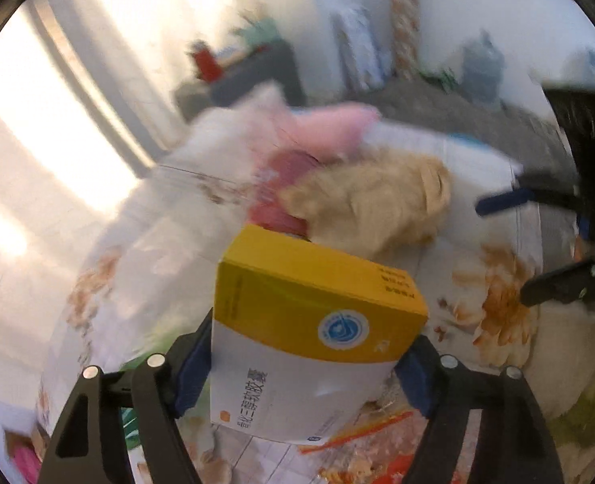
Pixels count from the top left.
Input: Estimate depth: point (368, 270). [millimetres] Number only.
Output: 90
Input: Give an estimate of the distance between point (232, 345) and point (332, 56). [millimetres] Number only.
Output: 1435
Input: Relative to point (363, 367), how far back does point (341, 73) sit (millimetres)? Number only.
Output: 1073
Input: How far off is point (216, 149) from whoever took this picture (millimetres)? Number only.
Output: 364
